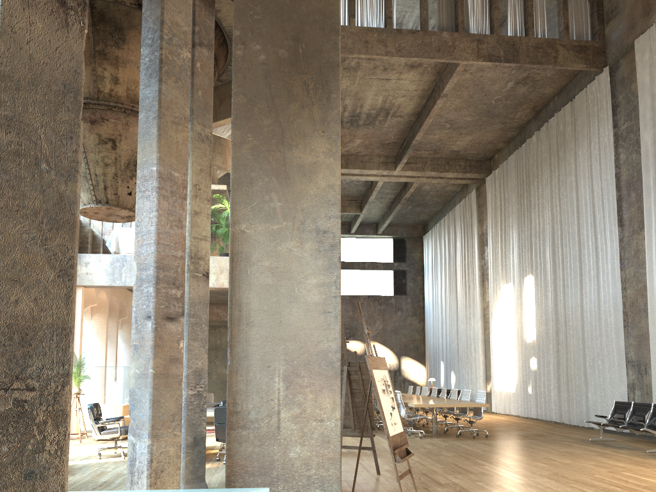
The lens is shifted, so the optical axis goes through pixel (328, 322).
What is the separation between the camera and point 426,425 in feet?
50.9

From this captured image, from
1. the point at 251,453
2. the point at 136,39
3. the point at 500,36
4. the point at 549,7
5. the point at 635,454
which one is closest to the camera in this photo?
the point at 251,453

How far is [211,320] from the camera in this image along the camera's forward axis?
63.8 feet

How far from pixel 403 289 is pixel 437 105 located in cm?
1500

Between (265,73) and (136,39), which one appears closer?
(265,73)

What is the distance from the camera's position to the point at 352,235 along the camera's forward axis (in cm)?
2972

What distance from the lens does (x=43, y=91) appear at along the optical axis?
1960 millimetres

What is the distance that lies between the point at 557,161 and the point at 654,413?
8068 millimetres

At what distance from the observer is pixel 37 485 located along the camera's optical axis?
6.11ft

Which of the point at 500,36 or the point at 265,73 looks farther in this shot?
the point at 500,36

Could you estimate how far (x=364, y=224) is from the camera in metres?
29.7

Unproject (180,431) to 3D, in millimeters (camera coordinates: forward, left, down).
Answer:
(4729, 1235, 918)

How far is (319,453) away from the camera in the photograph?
5.37 m

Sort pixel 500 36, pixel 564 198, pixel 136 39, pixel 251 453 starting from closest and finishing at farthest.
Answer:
pixel 251 453, pixel 136 39, pixel 500 36, pixel 564 198

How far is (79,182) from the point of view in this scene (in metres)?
2.04

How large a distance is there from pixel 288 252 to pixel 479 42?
35.1 feet

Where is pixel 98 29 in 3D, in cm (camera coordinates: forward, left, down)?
(707, 287, -368)

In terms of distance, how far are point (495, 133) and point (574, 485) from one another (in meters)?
14.6

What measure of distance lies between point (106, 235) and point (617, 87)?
13.5 m

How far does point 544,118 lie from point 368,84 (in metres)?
5.55

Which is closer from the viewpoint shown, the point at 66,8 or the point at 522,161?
the point at 66,8

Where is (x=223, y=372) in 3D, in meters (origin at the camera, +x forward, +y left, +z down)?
(28.26, 5.26, 2.53)

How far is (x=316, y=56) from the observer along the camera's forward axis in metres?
5.75
